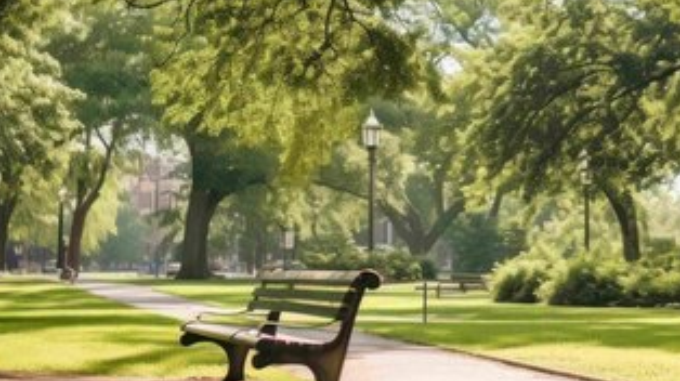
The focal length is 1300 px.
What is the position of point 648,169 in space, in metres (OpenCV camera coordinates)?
(8.71, -0.58, 36.02)

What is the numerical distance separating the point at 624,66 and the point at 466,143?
4.89 m

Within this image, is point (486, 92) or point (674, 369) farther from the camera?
point (486, 92)

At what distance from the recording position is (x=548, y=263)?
1536 inches

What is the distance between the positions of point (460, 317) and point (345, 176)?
144 feet

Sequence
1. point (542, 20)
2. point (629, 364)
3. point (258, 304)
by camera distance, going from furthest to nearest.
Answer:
point (542, 20) → point (629, 364) → point (258, 304)

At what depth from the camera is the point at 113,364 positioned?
1551 cm

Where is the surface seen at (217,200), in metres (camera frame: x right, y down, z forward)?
(-6.04, 0.48, 65.11)

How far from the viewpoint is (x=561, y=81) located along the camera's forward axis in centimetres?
3483

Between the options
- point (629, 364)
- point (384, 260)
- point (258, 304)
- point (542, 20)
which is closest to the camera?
point (258, 304)

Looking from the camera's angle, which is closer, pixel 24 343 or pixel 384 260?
pixel 24 343

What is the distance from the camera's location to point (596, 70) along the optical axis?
34.8m

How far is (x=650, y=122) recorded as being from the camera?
35.2 meters

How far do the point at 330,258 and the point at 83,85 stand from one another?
14056mm

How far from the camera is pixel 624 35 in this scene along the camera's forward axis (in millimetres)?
34906

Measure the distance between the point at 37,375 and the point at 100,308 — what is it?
18066 millimetres

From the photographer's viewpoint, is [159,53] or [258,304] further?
[159,53]

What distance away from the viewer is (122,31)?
62.4m

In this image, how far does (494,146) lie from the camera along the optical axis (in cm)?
3517

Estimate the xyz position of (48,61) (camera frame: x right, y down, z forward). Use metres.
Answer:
(-9.37, -4.16, 42.77)

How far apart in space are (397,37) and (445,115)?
116ft

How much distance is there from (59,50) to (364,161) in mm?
17620

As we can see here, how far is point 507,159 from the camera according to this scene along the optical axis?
34897 mm
